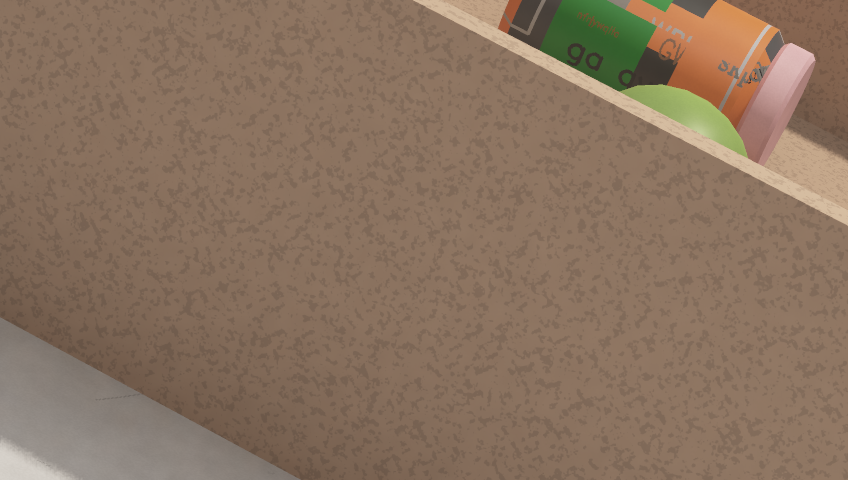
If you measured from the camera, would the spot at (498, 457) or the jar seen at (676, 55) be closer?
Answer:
The spot at (498, 457).
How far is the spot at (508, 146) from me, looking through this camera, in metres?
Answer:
1.25 meters.
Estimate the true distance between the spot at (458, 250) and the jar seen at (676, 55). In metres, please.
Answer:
0.44 meters.
